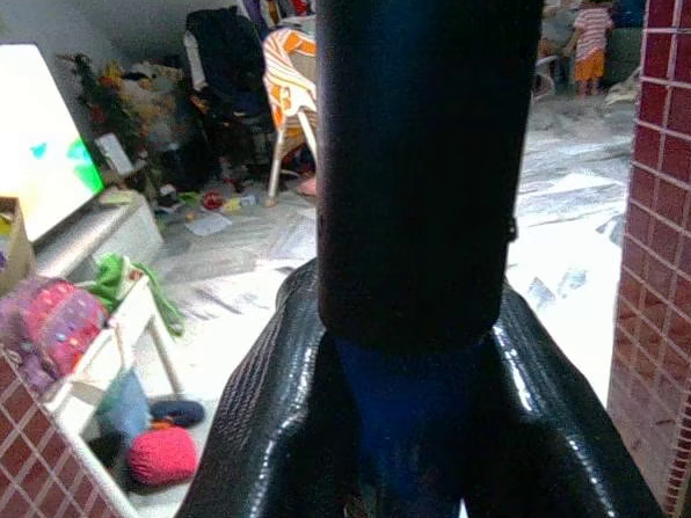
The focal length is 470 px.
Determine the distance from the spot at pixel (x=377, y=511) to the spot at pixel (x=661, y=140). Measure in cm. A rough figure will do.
59 centimeters
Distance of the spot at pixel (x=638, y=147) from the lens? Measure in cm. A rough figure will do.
56 centimeters
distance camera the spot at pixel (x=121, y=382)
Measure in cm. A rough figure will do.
116 centimeters
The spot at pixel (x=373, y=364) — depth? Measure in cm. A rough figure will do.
6 centimeters
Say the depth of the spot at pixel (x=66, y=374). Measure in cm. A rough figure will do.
86 centimeters
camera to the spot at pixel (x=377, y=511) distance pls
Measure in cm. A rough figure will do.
7 centimeters
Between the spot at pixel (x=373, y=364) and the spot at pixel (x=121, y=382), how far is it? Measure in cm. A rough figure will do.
126 centimeters
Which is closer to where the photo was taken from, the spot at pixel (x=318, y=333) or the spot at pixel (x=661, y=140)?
the spot at pixel (x=318, y=333)
